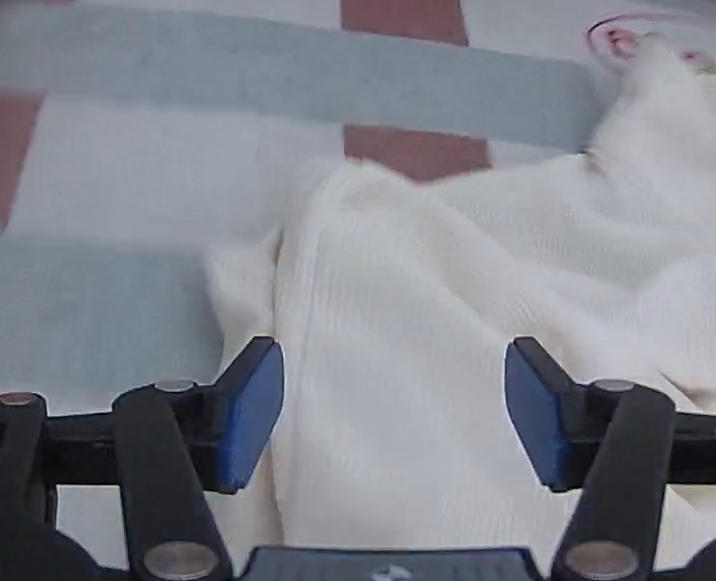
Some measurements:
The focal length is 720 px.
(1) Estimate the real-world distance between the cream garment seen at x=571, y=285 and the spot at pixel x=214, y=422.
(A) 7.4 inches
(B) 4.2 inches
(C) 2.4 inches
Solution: A
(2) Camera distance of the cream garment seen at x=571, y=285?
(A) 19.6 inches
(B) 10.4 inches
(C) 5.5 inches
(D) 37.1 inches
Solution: B
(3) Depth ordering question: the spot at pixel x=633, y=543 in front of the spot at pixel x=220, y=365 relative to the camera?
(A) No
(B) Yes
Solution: B
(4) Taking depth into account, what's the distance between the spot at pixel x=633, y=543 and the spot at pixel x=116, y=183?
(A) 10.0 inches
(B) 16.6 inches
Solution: A
